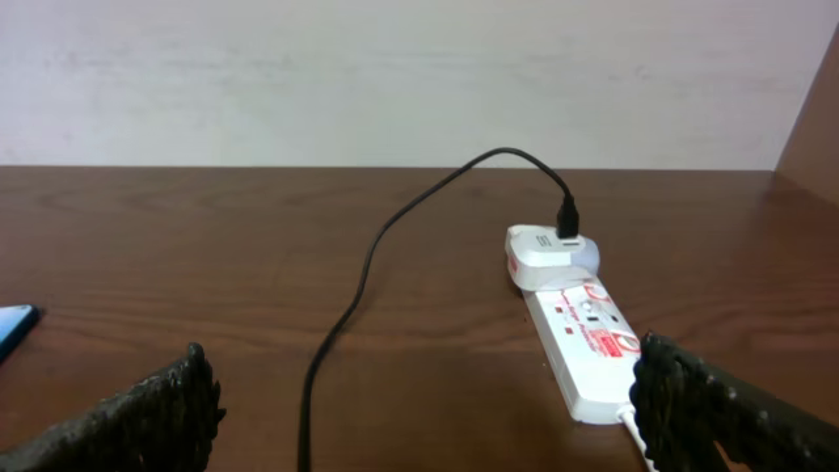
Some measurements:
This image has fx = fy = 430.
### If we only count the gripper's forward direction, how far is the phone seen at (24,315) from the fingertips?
20.1cm

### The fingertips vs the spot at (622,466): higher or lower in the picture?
higher

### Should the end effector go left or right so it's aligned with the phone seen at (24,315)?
left

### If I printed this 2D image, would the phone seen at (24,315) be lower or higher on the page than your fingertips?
higher

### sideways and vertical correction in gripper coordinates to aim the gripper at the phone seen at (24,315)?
left by 30.9cm, then down by 12.5cm

